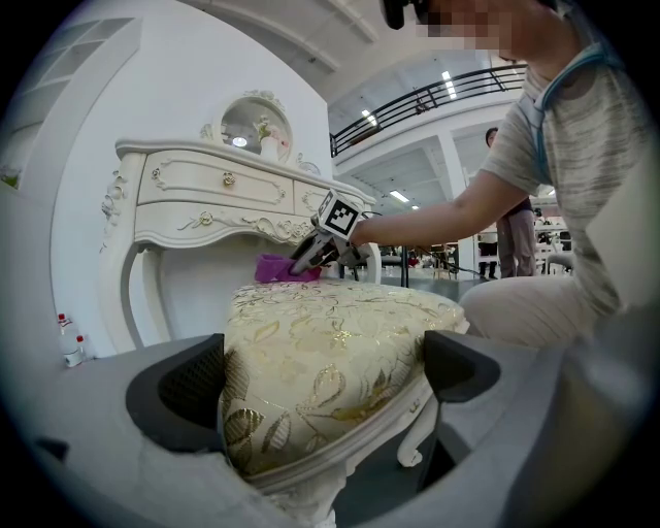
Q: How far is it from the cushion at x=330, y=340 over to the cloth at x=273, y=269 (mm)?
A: 243 millimeters
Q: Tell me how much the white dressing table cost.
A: I can't tell what the dressing table cost from a photo.
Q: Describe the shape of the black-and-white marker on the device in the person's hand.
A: The marker is square.
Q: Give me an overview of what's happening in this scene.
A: A person in a grey short-sleeved top is using a hand-held gripper on a purple item at the far edge of a patterned, upholstered seat. An ornate white dressing table with a mirror stands behind it against a white wall. In the background is a large indoor space with a railed upper level and another person standing.
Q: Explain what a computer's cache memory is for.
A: Cache memory keeps frequently used data close to the processor so it can be accessed more quickly than from main memory.
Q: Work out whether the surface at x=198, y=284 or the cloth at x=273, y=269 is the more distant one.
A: the surface at x=198, y=284
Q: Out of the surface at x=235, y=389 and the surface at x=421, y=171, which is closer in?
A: the surface at x=235, y=389
